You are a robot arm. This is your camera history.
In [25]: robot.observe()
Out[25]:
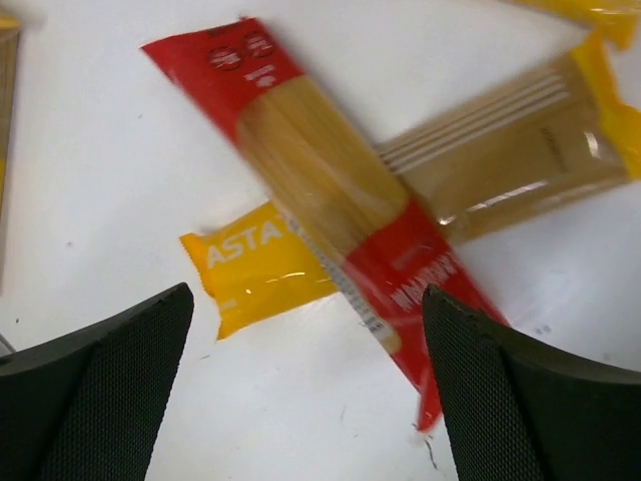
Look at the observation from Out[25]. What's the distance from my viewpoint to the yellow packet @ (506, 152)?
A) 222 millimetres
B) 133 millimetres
A)
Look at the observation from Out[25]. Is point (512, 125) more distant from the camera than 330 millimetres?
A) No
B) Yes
A)
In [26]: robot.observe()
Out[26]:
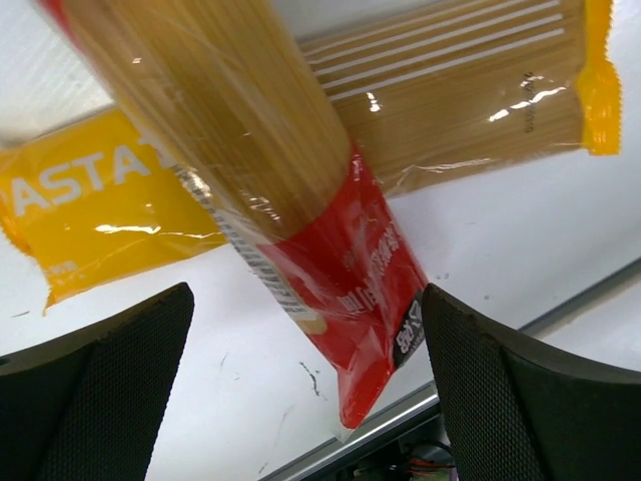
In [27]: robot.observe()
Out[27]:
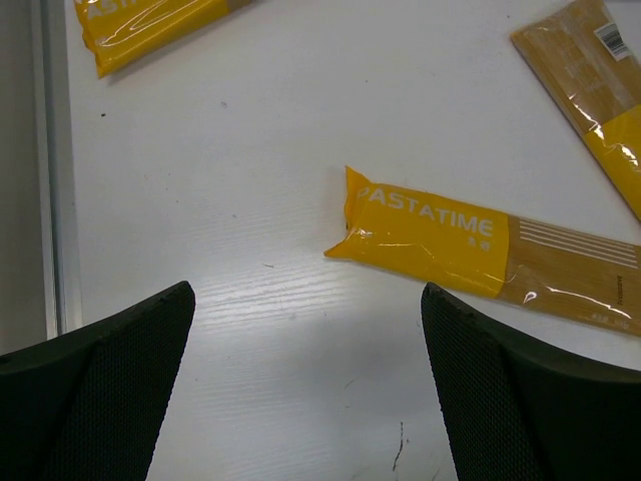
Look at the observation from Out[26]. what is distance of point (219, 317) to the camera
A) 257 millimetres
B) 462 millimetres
A)
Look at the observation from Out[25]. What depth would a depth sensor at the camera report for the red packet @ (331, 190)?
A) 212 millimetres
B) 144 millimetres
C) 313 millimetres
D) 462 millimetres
A)
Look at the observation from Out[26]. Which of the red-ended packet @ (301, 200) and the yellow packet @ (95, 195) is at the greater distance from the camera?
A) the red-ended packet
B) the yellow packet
B)
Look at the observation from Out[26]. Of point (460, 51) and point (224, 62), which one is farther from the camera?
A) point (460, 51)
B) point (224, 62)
A)
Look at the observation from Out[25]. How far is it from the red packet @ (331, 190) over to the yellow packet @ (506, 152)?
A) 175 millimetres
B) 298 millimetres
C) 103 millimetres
C)
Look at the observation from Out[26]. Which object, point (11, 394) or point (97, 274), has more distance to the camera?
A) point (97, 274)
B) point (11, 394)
A)
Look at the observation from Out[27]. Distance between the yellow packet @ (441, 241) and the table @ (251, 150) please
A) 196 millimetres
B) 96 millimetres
A)
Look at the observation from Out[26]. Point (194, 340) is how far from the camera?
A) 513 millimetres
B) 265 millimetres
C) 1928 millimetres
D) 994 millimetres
B)
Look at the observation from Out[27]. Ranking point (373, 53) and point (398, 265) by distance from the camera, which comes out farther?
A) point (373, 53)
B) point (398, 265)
A)
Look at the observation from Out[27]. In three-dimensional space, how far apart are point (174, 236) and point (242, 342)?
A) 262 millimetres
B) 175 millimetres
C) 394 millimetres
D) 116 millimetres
D)
